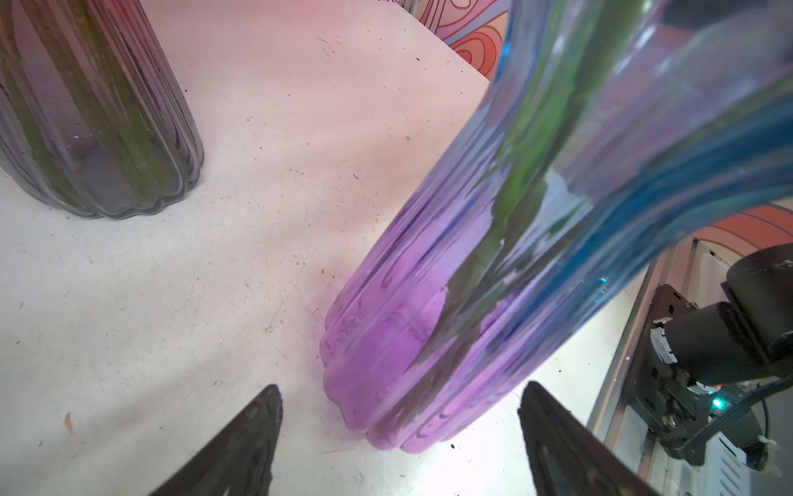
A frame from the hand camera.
Query: What do the fingertips have to move, sideways, up/down and forward/back, to reach the vase near <103, 150> (cm)?
Result: left 16.6 cm / up 6.1 cm / forward 10.3 cm
